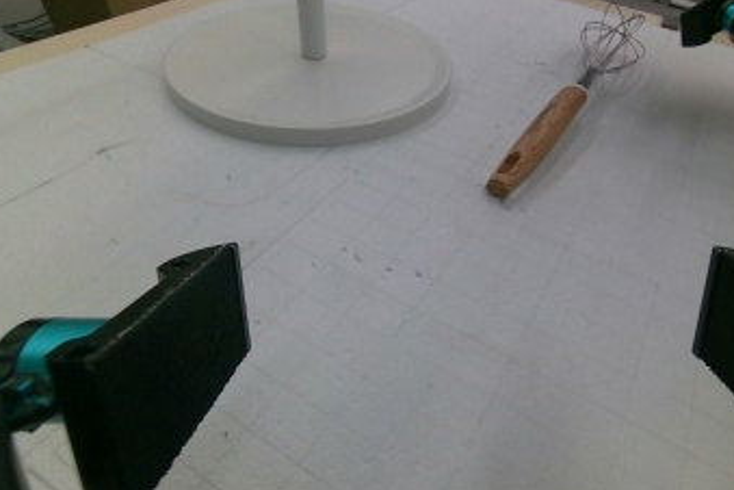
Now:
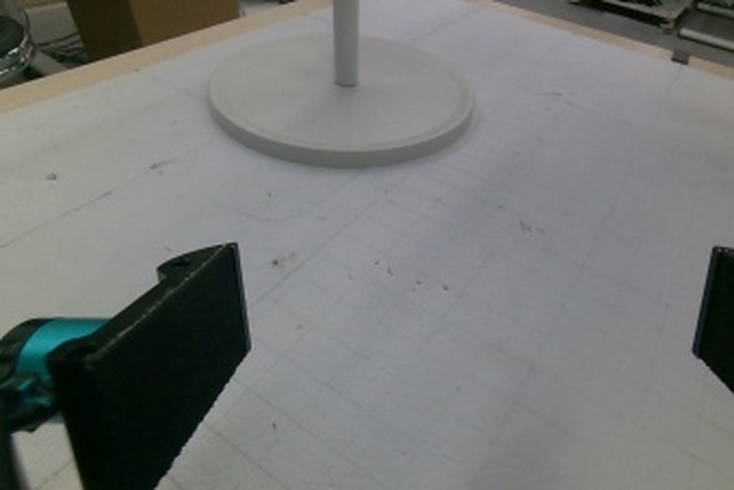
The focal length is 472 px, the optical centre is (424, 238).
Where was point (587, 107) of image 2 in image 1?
[573, 76]
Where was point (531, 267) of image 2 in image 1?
[511, 249]
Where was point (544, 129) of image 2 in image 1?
[527, 100]
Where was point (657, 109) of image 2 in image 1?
[646, 77]
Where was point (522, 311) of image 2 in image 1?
[501, 297]
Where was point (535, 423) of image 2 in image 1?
[514, 421]
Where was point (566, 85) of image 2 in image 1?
[550, 54]
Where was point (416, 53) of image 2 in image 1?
[391, 22]
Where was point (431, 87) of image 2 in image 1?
[406, 59]
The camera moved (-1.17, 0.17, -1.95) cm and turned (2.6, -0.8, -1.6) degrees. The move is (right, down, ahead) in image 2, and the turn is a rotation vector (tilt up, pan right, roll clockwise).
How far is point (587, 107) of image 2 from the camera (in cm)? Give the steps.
Same point in image 1: (573, 76)
Lens distortion: small
Corrected for the turn = (573, 76) rotated by (-2.6, 0.8, 1.6) degrees = (582, 103)
Parallax in x = 582 − 587 = -5 px, too small to triangulate
Depth by eye ≈ 43.0 cm
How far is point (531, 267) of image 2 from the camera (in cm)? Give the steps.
Same point in image 1: (511, 249)
Lens distortion: small
Corrected for the turn = (511, 249) rotated by (-2.6, 0.8, 1.6) degrees = (517, 273)
Parallax in x = 517 − 531 = -14 px
Pixels from centre = 517 − 424 = 93 px
Depth = (focal length × move right − pixels from centre × move ahead) / parallax = (472 × (-1.17) − 93 × (-1.95)) / (-14) = (-552.24 − (-181.35)) / (-14) = -370.89 / (-14) = 26.5 cm
